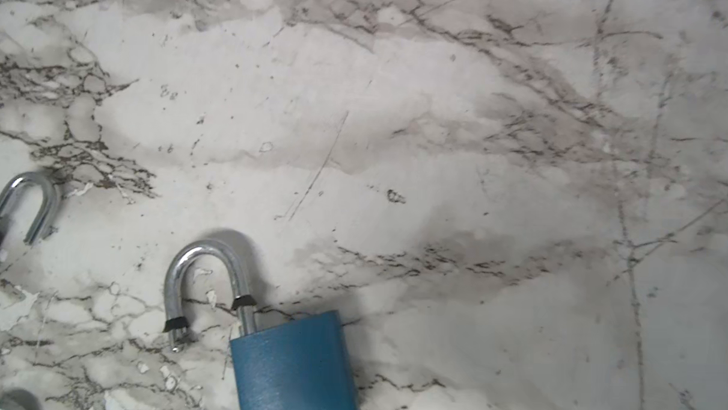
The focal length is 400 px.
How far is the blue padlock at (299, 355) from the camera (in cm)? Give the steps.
Real size ≈ 4.6 cm
Opposite edges: (239, 400), (341, 325)
Size in pixels = sqrt((341 - 239)^2 + (400 - 325)^2) = 127 px
Distance = focal length * real size / size in pixels = 400 * 4.6 / 127 = 14.5 cm
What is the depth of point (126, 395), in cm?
17.1
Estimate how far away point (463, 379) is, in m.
0.161
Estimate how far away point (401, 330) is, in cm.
16.7
